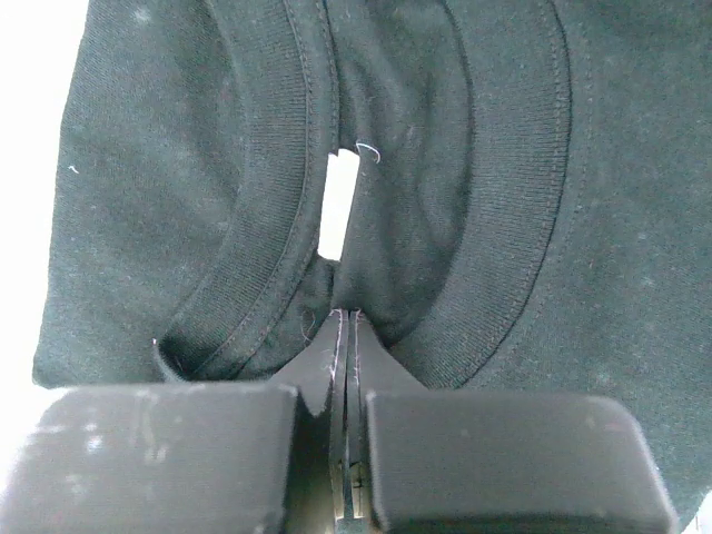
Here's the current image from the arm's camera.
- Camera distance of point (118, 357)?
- 150 millimetres
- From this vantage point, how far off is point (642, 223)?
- 118 millimetres
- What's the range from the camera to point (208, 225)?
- 146 millimetres
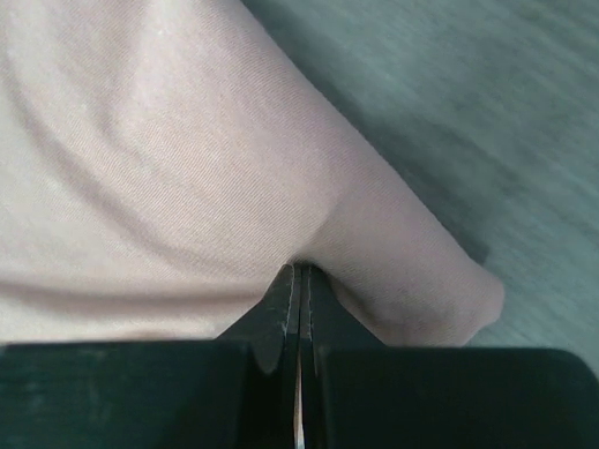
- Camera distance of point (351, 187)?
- 136 millimetres
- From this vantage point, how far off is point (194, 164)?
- 149 millimetres
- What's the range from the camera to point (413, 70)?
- 130 millimetres
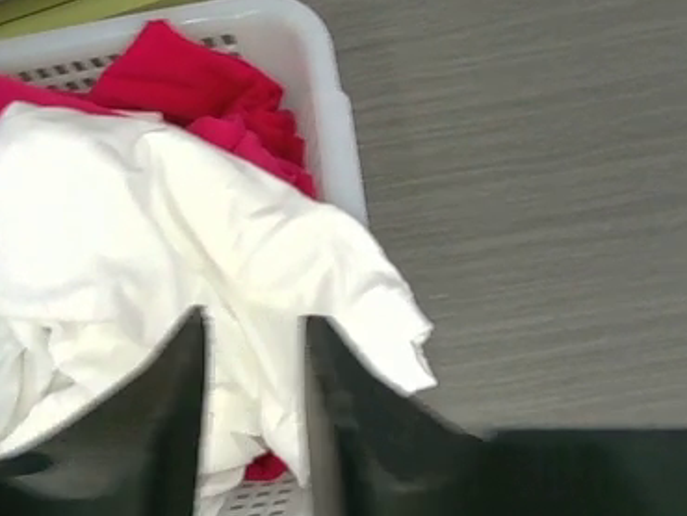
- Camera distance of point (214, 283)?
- 321 millimetres
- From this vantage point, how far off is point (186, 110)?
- 381 millimetres
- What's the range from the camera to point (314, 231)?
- 317 millimetres
